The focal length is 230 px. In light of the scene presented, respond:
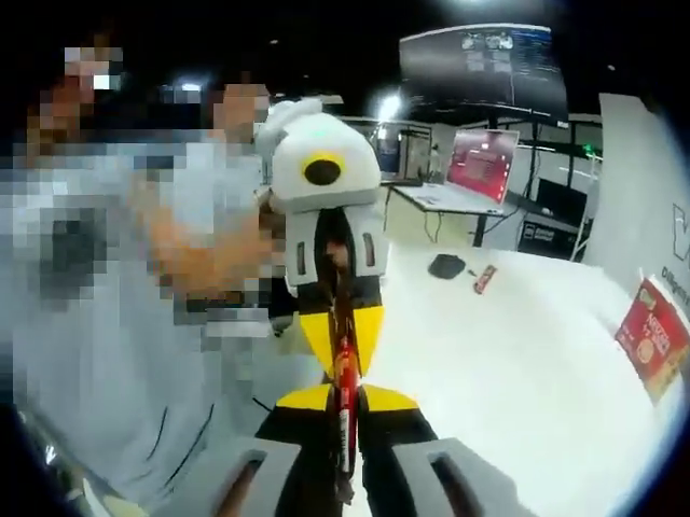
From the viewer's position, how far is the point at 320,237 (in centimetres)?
17.7

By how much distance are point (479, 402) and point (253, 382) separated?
26.6cm

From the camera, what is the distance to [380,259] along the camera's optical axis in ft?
0.537

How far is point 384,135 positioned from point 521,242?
4299mm

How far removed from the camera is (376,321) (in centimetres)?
15.2

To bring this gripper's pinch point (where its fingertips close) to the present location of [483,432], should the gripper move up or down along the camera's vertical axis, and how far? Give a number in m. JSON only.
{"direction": "down", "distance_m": 0.110}

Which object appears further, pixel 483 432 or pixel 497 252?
pixel 497 252

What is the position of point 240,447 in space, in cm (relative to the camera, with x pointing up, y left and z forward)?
(-5.2, 3.2, 5.0)

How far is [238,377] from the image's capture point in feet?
0.780

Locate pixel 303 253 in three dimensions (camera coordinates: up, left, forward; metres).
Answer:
(0.019, 0.032, 0.170)

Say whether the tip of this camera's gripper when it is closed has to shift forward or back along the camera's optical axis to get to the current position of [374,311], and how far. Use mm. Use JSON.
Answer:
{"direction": "forward", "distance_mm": 26}

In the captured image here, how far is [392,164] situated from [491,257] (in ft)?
17.940

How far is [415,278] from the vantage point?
44.6cm

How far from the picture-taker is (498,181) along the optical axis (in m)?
0.500

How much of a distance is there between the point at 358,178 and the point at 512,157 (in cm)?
59.4

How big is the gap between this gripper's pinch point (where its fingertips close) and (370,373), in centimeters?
14.0

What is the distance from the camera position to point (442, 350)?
282 mm

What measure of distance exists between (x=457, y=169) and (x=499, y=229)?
5.958 ft

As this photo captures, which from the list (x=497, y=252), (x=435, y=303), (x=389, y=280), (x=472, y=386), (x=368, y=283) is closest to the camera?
(x=368, y=283)

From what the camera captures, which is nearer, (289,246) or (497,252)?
(289,246)

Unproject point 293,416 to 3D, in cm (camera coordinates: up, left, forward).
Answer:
(-5.5, 2.1, 7.7)

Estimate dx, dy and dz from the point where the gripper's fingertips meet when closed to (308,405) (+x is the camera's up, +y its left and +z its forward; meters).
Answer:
(0.001, 0.027, -0.040)

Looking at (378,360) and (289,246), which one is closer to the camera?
(289,246)

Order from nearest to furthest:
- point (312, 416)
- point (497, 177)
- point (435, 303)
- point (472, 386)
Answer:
point (312, 416) < point (472, 386) < point (435, 303) < point (497, 177)

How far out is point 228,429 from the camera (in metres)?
0.177

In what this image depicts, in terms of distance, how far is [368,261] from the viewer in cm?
16.3

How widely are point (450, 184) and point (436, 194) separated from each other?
20.1 centimetres
